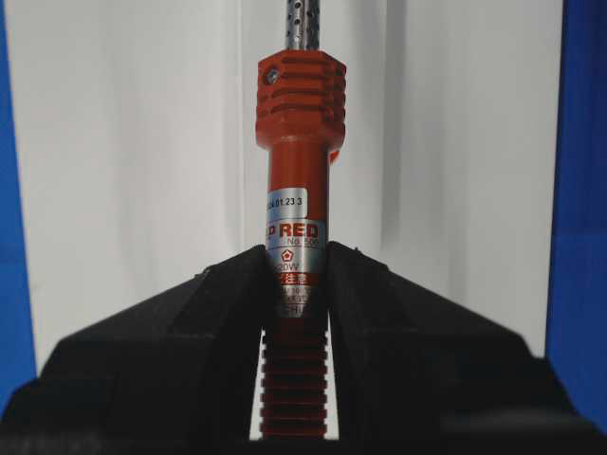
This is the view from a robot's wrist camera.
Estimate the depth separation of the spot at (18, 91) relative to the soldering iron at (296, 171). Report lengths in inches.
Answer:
approximately 3.1 inches
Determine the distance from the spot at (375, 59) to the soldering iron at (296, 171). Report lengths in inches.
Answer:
approximately 4.6 inches
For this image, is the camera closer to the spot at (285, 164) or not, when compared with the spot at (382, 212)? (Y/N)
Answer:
Y
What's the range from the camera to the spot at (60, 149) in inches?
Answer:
approximately 9.4 inches
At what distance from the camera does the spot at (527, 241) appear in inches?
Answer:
approximately 11.1 inches
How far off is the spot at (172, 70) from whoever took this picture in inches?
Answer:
approximately 9.5 inches
